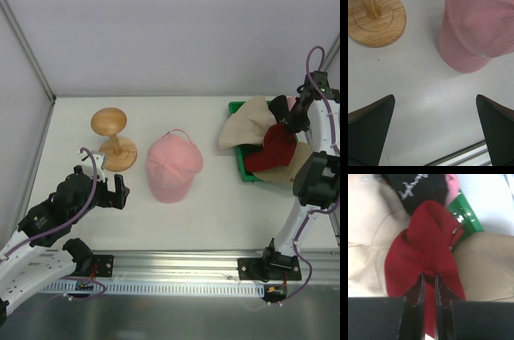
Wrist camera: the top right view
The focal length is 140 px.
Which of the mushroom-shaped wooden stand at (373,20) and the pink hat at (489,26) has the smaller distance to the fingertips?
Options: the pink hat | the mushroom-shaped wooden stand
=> the pink hat
